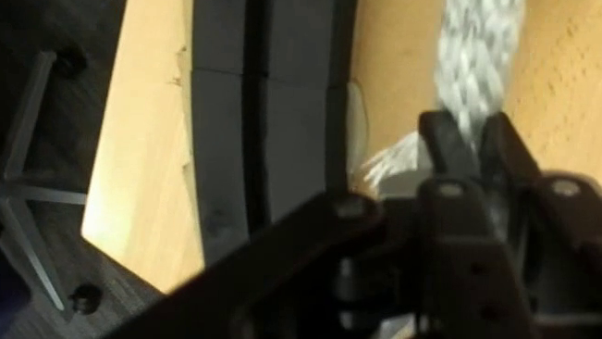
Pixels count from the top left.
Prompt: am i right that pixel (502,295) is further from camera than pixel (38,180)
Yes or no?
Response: no

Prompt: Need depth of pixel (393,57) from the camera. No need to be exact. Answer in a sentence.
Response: Along the camera's viewing axis, pixel (393,57) is 25 cm out.

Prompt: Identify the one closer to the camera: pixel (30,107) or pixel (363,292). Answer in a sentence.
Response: In the depth comparison of pixel (30,107) and pixel (363,292), the closer one is pixel (363,292).

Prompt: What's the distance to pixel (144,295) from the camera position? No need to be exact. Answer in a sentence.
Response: The distance from the camera to pixel (144,295) is 182 cm.

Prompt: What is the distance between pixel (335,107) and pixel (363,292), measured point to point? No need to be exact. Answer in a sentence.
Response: From pixel (335,107) to pixel (363,292) it is 14 cm.

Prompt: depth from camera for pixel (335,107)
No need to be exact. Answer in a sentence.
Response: The camera is separated from pixel (335,107) by 26 cm.

